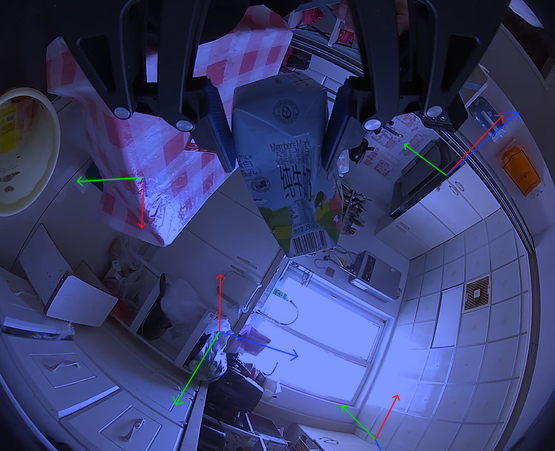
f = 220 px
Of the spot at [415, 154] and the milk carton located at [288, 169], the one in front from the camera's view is the milk carton located at [288, 169].
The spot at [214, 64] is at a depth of twenty-nine centimetres.
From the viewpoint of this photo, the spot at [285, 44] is forty-two centimetres away.
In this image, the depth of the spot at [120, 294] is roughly eighty-four centimetres.
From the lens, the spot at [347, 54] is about sixty-three centimetres away.
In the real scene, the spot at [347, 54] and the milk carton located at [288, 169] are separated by eighty-eight centimetres, point to point.
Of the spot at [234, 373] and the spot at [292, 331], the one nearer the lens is the spot at [234, 373].
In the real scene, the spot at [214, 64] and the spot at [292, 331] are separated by one hundred ninety-three centimetres, point to point.
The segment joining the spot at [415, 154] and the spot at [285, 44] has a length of one hundred eighty-nine centimetres.
